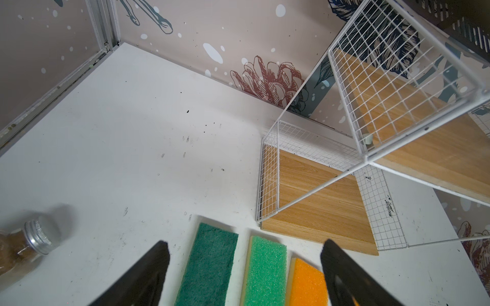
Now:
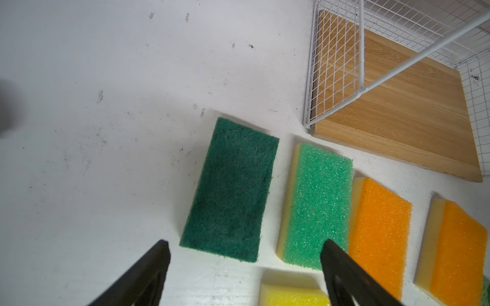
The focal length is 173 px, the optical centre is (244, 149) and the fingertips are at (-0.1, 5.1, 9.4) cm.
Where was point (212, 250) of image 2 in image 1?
out of view
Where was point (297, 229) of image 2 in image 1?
[250, 302]
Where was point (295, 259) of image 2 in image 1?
out of view
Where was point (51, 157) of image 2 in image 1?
[88, 257]
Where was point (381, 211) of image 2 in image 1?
[307, 283]
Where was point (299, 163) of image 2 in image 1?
[251, 251]
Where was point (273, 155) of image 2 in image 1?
[234, 246]
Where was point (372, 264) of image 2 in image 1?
out of view
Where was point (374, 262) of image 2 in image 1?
out of view
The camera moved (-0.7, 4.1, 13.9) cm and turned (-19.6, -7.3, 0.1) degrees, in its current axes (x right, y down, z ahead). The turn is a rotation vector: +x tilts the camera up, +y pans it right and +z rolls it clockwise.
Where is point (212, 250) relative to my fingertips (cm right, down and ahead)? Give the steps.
Match in image 1: out of view, so can't triangulate
Estimated depth ~ 14.6 cm
Right of the camera ~ -2.7 cm
Down from the camera ~ 8.1 cm
Offset = (right, down, depth) - fingertips = (-2.7, 8.1, 14.6) - (-0.1, 5.1, 9.4) = (-2.6, 3.0, 5.2) cm
Would closing now pinch that exact spot? no
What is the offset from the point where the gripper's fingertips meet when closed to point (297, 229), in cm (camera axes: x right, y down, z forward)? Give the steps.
Match in image 1: (250, 302)
Lens distortion: small
Corrected for the turn = (250, 302) rotated by (19.6, 7.3, -0.1) degrees = (269, 219)
Shift in x = 269 - 297 = -28 px
Pixels from centre = 269 - 244 = 25 px
Depth = (focal length * move right - pixels from centre * move ahead) / shift = (173 * (-0.7) - 25 * 13.9) / (-28) = (-121.1 - 347.5) / (-28) = -468.6 / (-28) = 16.7 cm
Right of the camera ~ 5.3 cm
Down from the camera ~ 7.4 cm
Offset = (right, down, depth) - fingertips = (5.3, 7.4, 16.7) - (-0.1, 5.1, 9.4) = (5.4, 2.3, 7.3) cm
Would closing now pinch that exact spot? no
